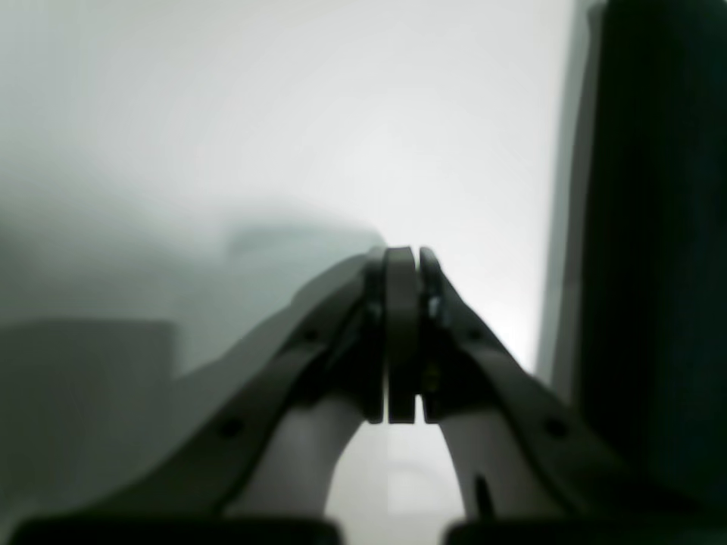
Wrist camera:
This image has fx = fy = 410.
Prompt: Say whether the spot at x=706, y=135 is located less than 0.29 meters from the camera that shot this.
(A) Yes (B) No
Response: A

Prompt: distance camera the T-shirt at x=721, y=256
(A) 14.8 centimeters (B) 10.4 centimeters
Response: A

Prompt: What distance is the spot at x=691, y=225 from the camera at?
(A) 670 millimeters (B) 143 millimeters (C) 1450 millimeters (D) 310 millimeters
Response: B

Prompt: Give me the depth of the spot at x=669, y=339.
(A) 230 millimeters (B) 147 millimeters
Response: B

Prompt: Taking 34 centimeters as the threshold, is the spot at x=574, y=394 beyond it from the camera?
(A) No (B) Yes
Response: A

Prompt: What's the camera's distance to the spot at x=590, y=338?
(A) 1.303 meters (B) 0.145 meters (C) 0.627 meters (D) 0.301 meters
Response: B

